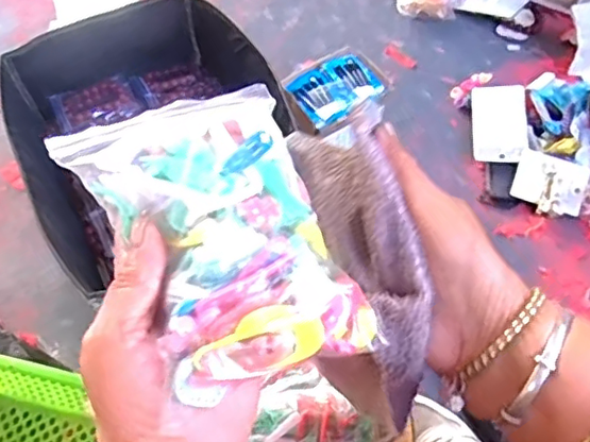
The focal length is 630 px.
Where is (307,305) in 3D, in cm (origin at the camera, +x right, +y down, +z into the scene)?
(0.5, 3.6, 27.0)

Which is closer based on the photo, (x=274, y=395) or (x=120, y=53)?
(x=274, y=395)

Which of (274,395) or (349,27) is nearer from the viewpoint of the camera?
(274,395)

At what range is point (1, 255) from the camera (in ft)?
3.049

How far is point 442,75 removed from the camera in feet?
3.598

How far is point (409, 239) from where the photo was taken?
0.982 feet

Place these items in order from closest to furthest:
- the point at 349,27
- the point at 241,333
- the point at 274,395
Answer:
the point at 241,333, the point at 274,395, the point at 349,27

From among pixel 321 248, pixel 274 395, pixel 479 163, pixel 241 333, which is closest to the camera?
pixel 241 333

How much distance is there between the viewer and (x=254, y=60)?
35.52 inches

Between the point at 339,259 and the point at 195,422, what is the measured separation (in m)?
0.111

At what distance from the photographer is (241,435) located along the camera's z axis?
28.9 centimetres

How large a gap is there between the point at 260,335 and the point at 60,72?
794 mm

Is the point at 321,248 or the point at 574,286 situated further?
the point at 574,286

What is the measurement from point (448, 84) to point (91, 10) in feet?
2.211

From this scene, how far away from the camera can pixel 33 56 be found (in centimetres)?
89.8

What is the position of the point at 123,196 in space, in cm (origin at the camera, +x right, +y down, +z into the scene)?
(-7.8, -1.1, 28.7)

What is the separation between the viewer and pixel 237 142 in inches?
11.61

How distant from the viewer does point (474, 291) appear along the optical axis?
29.6 centimetres

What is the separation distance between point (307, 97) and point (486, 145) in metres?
0.297

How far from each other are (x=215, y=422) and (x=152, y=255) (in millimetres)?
78

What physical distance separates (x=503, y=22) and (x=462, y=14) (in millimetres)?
74

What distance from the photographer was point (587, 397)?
0.890 ft

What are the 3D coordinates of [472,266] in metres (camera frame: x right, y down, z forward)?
(0.082, 0.021, 0.296)
